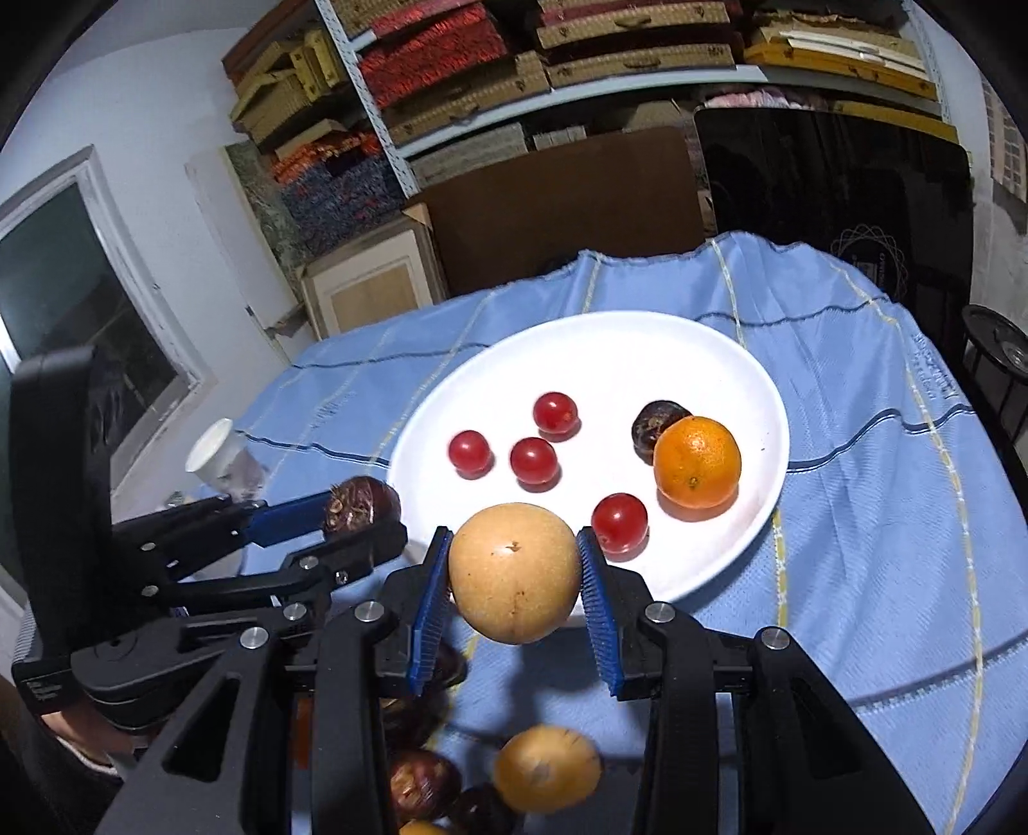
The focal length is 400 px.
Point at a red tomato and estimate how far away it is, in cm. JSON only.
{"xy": [619, 517], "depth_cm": 18.4}
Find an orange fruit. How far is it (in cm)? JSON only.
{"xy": [698, 462], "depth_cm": 17.3}
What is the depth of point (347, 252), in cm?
125.8
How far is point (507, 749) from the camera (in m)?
0.13
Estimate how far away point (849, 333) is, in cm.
23.9
